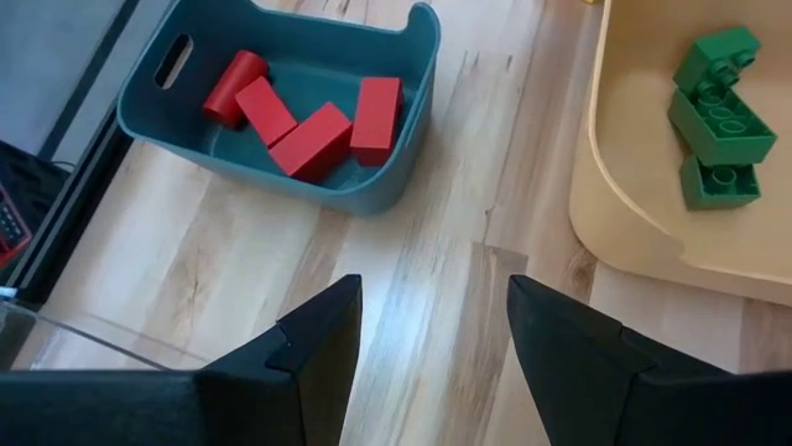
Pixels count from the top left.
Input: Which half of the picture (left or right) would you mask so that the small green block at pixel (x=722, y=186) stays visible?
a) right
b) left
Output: b) left
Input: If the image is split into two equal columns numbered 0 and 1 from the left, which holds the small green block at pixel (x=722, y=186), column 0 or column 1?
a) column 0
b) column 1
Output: b) column 1
